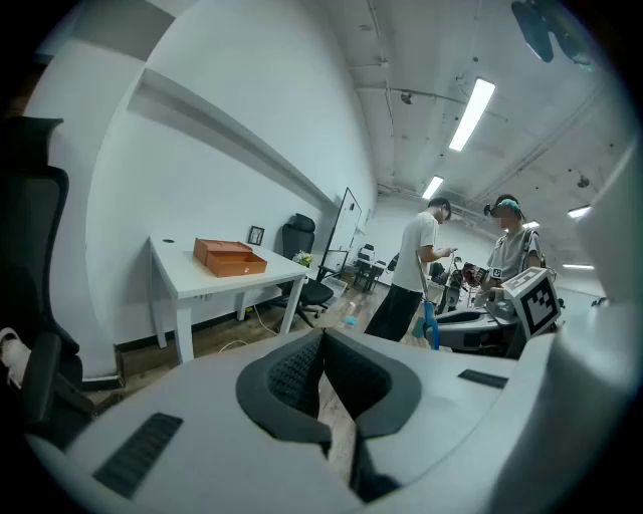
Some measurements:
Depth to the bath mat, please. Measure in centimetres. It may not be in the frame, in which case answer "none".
none

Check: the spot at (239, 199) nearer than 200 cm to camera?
yep

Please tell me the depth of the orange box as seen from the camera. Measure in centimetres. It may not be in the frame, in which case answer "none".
75

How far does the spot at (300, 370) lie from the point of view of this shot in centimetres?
8

